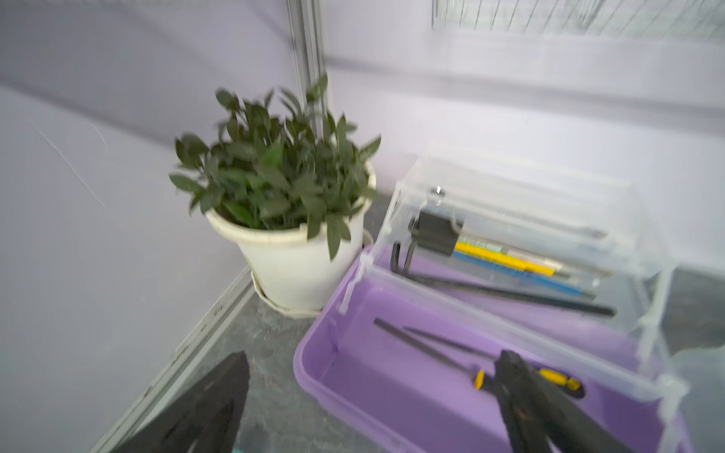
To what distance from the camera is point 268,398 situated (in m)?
0.249

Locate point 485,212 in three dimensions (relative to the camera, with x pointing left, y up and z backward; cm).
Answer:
(-12.1, 1.0, -25.6)

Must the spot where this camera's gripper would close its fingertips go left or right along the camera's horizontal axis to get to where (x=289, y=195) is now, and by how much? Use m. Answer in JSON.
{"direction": "left", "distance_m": 0.060}

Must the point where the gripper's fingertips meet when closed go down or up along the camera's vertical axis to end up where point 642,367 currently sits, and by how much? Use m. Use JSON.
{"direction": "down", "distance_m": 0.055}

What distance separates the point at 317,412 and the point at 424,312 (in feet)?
0.502

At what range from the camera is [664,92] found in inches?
11.95

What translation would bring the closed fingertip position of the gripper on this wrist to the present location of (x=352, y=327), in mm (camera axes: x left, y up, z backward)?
(15, -65, -204)

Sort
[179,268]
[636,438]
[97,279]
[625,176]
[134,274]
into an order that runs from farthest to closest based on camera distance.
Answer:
[625,176] > [179,268] > [134,274] > [97,279] > [636,438]

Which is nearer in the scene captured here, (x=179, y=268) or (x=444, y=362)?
(x=444, y=362)

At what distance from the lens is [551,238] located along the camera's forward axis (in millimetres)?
243

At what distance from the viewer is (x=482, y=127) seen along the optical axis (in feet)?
1.281

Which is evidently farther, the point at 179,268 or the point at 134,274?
the point at 179,268

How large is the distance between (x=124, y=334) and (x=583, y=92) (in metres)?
0.599

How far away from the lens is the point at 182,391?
266 mm

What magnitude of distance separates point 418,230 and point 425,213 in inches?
0.86

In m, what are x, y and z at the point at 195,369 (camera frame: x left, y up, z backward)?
(0.183, -0.148, -0.274)

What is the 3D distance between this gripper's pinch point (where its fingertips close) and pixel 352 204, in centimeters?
14.9

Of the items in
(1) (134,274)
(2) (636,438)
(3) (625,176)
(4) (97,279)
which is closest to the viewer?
(2) (636,438)

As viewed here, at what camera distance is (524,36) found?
0.320 metres

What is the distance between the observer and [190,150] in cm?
19.9

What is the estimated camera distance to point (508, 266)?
0.255 metres

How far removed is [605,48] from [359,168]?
1.098ft

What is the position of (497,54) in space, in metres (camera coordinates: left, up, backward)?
(-0.175, 0.209, -0.337)

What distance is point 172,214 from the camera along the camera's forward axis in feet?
0.927

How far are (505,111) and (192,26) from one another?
40.3 cm

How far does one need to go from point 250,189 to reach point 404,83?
304mm

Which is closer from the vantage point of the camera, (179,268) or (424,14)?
(179,268)
